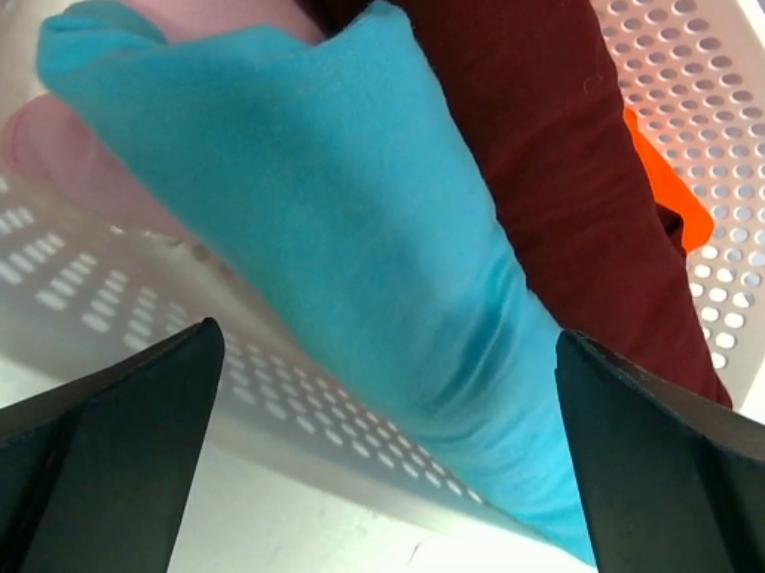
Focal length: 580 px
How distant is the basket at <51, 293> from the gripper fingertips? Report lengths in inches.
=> 3.3
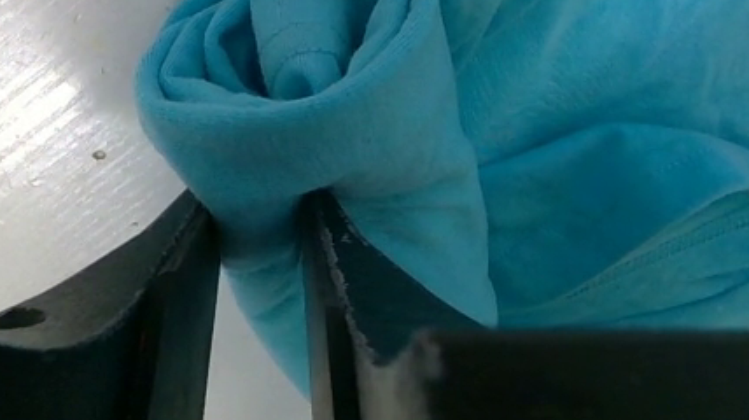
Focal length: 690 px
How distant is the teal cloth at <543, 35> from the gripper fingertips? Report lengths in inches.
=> 3.0
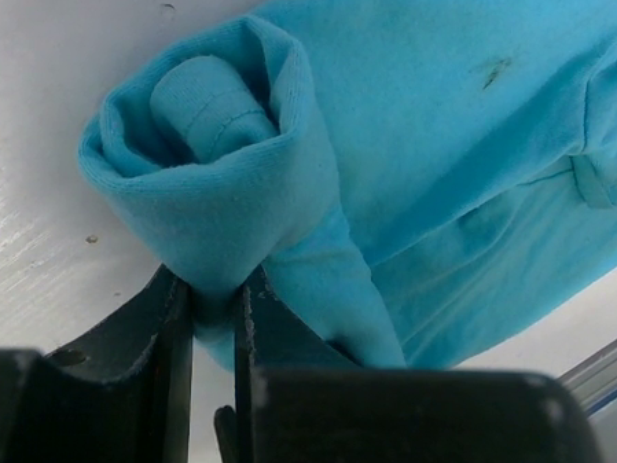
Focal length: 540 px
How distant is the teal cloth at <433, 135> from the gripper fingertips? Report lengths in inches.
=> 2.9
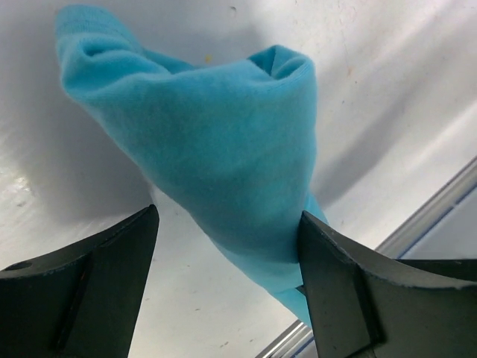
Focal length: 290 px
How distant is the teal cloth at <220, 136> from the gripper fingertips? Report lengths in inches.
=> 2.5
